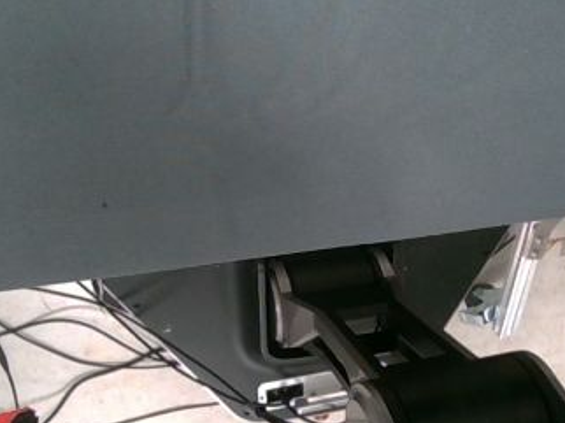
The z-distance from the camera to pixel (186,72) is 23 centimetres.
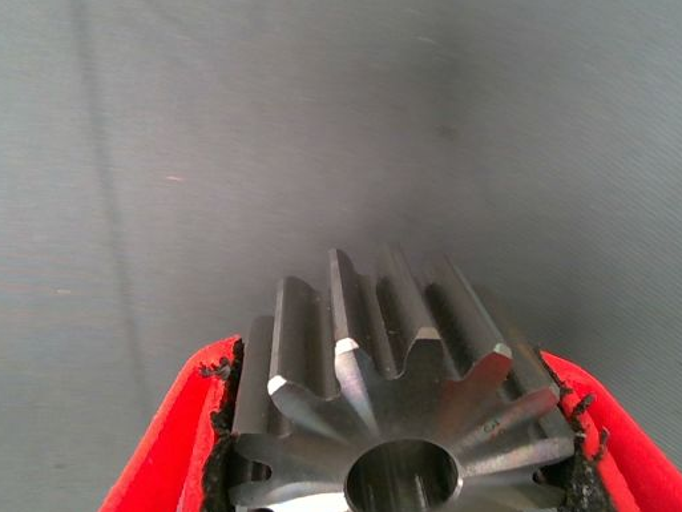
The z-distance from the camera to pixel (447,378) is 7 centimetres.
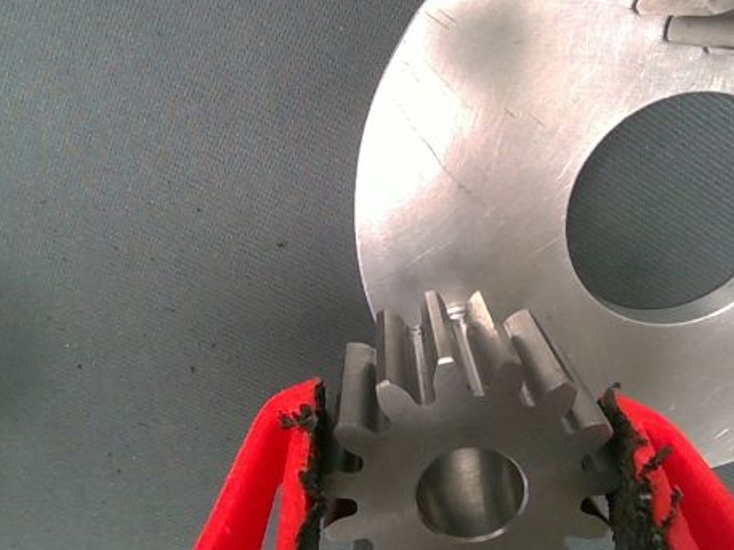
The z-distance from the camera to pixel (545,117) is 12 centimetres.
